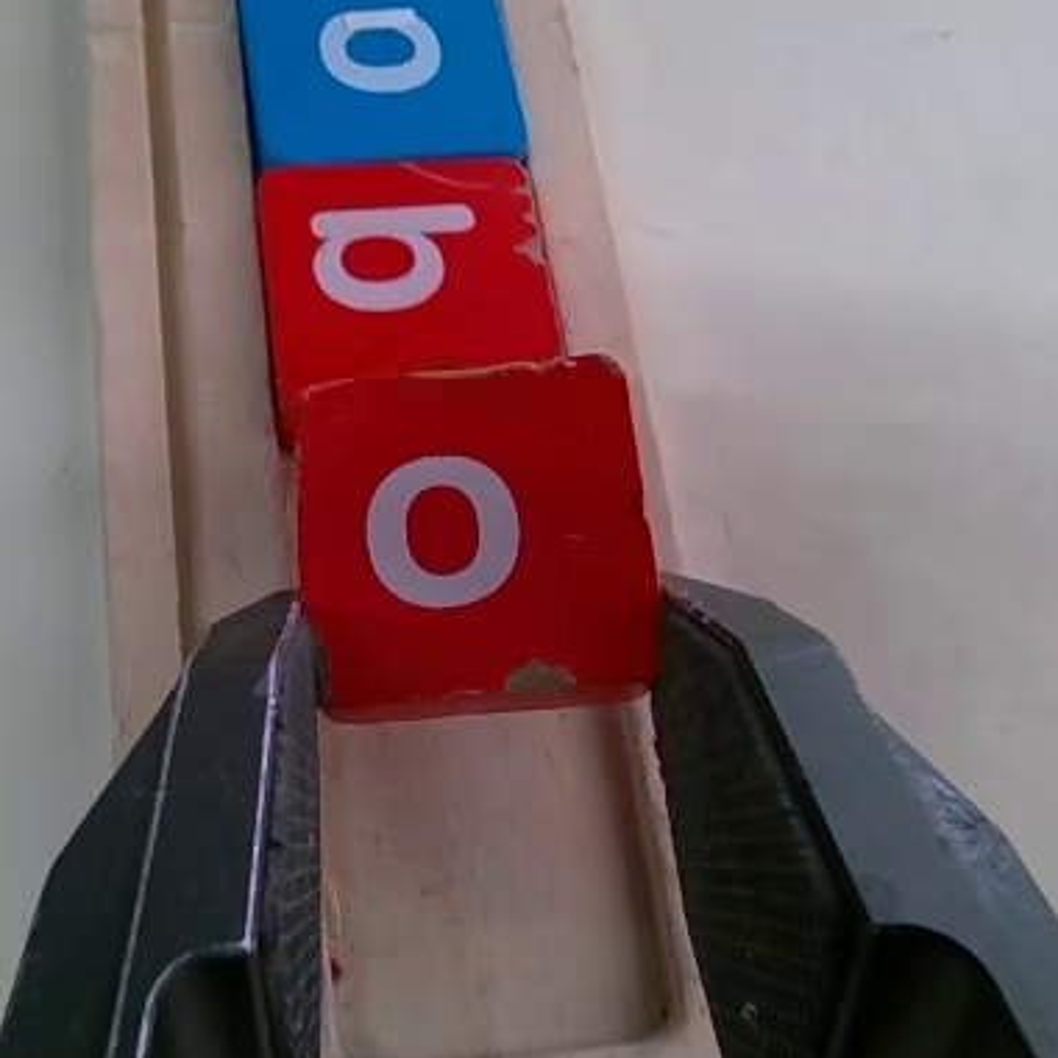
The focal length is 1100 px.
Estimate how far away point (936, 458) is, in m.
0.13
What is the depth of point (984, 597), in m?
0.12
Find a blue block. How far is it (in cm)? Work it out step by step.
Pixel: (407, 20)
Endpoints: (246, 60), (508, 50)
Size in the image = sqrt((508 - 246)^2 + (60 - 50)^2) = 262 px
Real size: about 3.1 cm
Depth = focal length * real size / size in the image = 1100 * 3.1 / 262 = 13.0 cm
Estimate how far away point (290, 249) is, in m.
0.12
